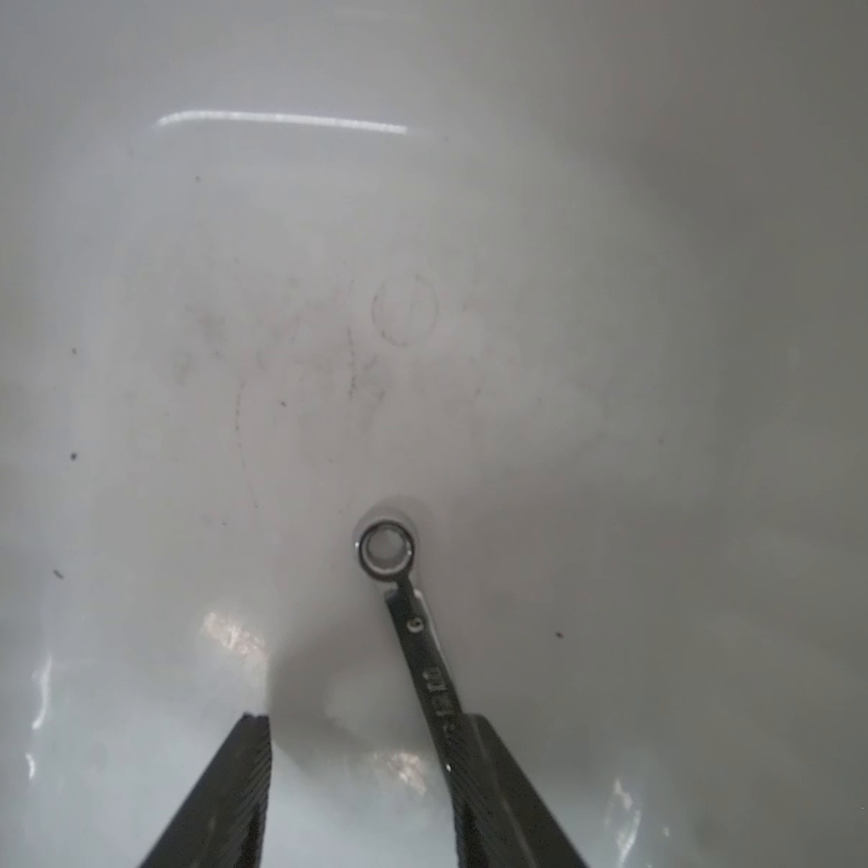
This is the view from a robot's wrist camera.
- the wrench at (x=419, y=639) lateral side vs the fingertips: right
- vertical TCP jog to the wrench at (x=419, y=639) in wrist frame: up by 11 mm
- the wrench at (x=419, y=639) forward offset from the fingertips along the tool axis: 10 mm
